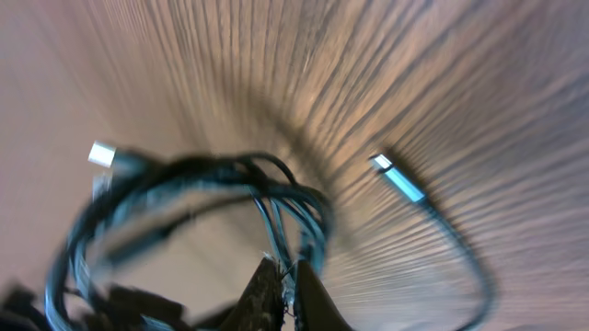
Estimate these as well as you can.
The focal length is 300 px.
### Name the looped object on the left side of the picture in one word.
Cable

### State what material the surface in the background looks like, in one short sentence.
The surface looks like brown wood with a visible grain.

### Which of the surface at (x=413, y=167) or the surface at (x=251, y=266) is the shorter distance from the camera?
the surface at (x=413, y=167)

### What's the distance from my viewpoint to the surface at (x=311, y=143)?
16.9cm

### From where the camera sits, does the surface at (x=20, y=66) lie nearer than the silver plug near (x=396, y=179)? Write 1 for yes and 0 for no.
0

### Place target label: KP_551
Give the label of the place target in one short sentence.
The place target label is KP_551.

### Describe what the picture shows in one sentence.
A looped dark cable is seen close to the camera above a brown wood-grain surface, with a plug-tipped cable end at the right and dark gripper parts along the bottom edge.

